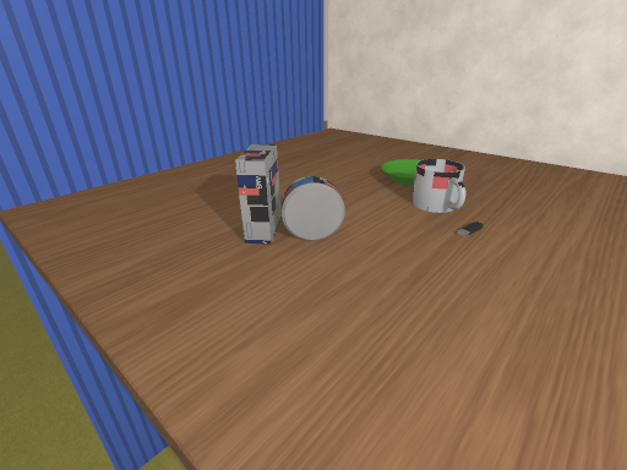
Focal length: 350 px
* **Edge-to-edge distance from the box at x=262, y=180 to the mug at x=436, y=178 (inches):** 9
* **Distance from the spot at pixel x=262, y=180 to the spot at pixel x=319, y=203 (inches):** 3
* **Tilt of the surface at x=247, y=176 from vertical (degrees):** 0
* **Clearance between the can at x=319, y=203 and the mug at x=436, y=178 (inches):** 6
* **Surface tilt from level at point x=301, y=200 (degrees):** 90
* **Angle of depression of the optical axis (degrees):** 28
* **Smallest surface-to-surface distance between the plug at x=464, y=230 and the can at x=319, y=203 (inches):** 6
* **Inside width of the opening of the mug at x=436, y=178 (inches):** 3
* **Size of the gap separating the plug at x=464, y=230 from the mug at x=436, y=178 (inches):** 1
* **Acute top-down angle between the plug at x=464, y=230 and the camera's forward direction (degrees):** 53
